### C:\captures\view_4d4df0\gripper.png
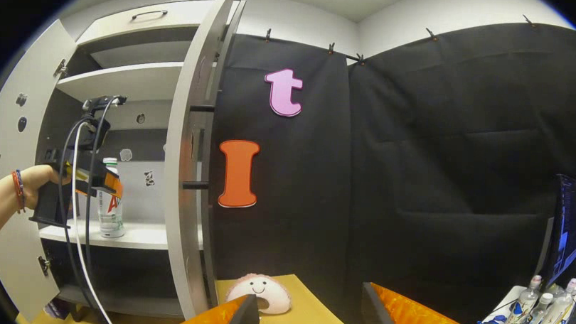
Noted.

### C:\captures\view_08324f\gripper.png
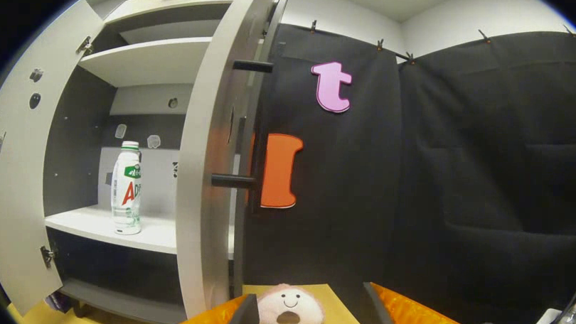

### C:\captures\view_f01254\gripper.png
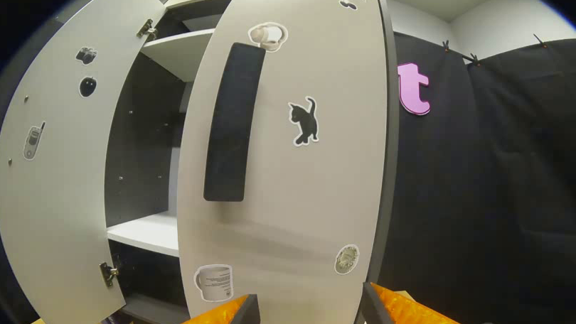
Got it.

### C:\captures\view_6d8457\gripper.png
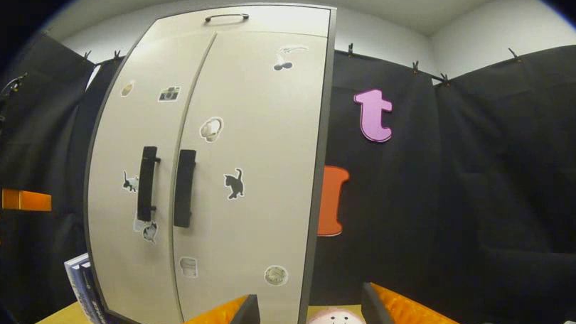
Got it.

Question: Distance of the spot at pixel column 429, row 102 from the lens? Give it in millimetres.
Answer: Estimated at 1025 mm.

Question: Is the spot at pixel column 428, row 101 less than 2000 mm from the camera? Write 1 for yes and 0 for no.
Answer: 1

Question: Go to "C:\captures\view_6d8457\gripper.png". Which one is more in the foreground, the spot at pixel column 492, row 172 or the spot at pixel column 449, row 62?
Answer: The spot at pixel column 492, row 172 is in front.

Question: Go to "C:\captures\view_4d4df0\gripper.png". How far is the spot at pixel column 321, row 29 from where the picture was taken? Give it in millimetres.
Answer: Looks like 1775 mm.

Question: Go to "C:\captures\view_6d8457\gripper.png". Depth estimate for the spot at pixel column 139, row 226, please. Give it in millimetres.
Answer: Estimated at 372 mm.

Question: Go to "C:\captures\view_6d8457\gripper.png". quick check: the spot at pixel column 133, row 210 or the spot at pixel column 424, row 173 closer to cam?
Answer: The spot at pixel column 133, row 210 is nearer the lens.

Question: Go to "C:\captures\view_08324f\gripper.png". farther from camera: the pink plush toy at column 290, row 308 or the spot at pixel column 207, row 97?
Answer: The pink plush toy at column 290, row 308 sits farther back.

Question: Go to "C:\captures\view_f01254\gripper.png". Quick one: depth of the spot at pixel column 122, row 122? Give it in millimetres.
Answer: It's 382 mm away.

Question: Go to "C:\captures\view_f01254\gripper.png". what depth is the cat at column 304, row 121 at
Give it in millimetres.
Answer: 248 mm.

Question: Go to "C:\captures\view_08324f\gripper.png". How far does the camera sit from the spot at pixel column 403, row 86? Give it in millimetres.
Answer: About 1068 mm.

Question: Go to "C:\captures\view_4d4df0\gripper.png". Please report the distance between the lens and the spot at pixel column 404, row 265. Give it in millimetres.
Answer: The camera is 829 mm from the spot at pixel column 404, row 265.

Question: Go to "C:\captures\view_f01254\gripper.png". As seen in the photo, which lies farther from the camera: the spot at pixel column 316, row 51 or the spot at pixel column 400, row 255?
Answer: The spot at pixel column 400, row 255 is more distant.

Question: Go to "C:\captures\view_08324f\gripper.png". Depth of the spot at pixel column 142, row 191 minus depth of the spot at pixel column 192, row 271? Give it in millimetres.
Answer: It's 489 mm farther away.

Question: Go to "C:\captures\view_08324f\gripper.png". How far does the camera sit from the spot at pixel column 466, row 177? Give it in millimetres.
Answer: 704 mm.

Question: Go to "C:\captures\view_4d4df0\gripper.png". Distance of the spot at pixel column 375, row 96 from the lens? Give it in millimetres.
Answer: It's roughly 1146 mm from the lens.

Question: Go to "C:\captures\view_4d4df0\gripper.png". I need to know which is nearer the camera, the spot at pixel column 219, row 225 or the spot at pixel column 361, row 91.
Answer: That would be the spot at pixel column 219, row 225.

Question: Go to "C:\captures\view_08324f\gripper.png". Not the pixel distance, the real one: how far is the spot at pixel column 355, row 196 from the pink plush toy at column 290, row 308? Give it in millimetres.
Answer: I get 599 mm.

